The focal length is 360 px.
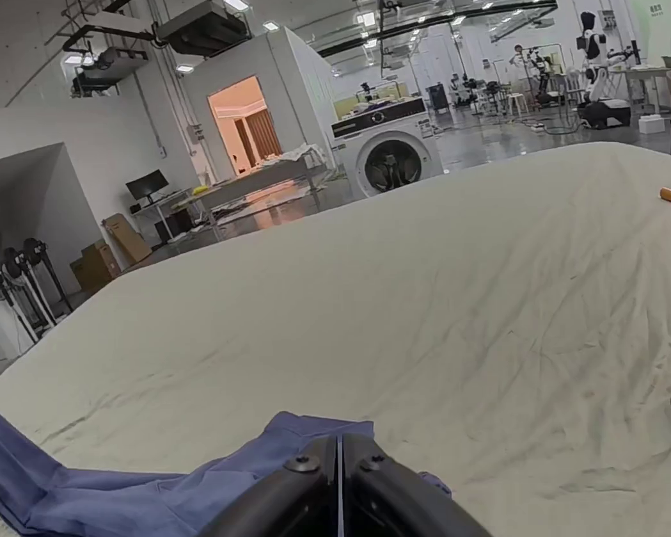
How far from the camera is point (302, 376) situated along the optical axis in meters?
0.410

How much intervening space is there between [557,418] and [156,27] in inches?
296.33

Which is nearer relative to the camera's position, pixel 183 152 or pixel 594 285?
pixel 594 285

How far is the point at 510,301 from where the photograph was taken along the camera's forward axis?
1.310ft

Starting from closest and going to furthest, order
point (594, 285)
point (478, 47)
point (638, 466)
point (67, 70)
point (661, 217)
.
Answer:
point (638, 466) → point (594, 285) → point (661, 217) → point (67, 70) → point (478, 47)

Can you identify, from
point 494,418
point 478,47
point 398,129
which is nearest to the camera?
point 494,418

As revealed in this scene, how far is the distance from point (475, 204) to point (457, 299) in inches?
14.89

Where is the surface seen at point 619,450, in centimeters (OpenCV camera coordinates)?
(20.3, 12.9, 18.5)

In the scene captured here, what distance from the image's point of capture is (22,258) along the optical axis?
3.002 m

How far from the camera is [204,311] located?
0.705 metres

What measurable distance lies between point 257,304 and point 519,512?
54.0cm

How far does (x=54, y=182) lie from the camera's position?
475.2 centimetres

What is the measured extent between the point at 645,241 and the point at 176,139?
7378 mm

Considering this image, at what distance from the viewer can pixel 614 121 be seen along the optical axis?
11.584 ft

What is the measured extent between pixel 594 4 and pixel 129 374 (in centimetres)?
798.2

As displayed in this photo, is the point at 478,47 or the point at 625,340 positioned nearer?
the point at 625,340

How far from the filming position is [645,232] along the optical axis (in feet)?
1.329

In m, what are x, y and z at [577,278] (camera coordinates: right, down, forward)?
(0.298, 0.010, 0.384)

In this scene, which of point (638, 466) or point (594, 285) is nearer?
point (638, 466)

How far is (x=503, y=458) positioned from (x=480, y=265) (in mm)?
318

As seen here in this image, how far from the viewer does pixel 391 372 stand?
0.365 meters

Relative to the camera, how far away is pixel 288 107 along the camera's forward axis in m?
6.706

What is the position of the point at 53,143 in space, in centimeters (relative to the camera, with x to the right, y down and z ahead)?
(-433.6, -195.6, 429.9)
